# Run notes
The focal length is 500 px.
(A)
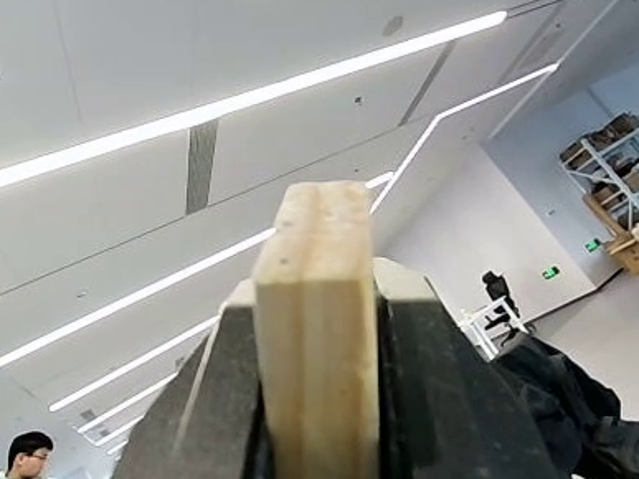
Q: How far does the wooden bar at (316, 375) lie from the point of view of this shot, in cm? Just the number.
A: 6.1
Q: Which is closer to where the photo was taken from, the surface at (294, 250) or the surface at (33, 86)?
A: surface at (294, 250)
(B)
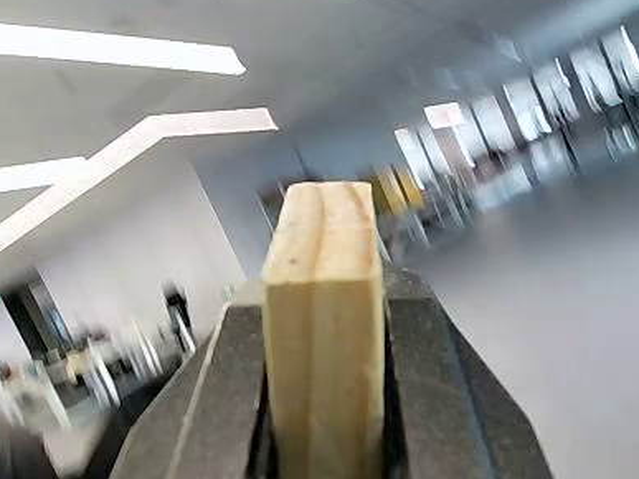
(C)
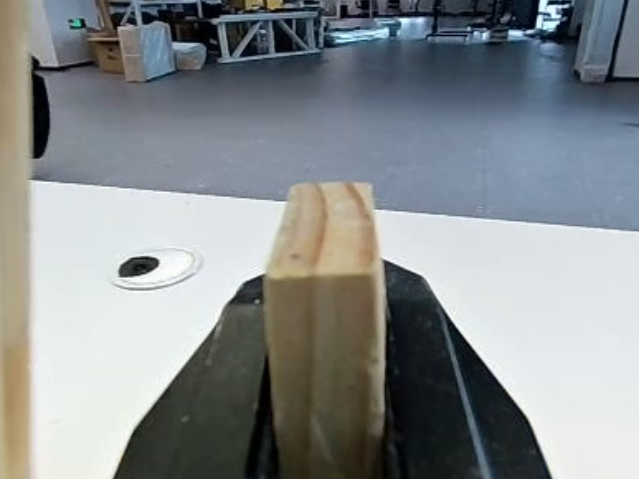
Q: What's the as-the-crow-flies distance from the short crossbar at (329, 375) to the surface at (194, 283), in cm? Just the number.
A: 25.4
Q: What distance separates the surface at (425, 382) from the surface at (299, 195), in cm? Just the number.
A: 3.1
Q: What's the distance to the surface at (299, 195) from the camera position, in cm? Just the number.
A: 7.2
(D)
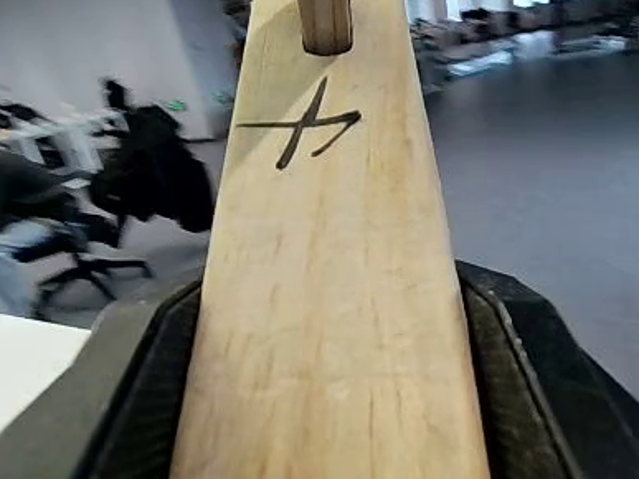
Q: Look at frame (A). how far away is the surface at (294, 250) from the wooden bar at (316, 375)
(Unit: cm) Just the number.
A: 1.6
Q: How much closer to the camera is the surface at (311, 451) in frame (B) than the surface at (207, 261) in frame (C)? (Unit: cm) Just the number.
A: 25.7
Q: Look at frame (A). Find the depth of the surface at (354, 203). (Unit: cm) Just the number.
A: 7.8
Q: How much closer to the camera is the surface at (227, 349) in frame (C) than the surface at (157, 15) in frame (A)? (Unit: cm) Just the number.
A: 201.3
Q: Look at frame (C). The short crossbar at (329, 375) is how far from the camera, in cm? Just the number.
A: 5.5
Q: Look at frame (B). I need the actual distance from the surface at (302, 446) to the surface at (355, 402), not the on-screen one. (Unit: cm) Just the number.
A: 0.9
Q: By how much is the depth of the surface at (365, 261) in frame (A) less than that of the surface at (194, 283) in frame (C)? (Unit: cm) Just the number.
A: 23.4
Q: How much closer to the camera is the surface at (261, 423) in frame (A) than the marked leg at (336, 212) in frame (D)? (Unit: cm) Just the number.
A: 2.4
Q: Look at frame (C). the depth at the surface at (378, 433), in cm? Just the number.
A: 5.7
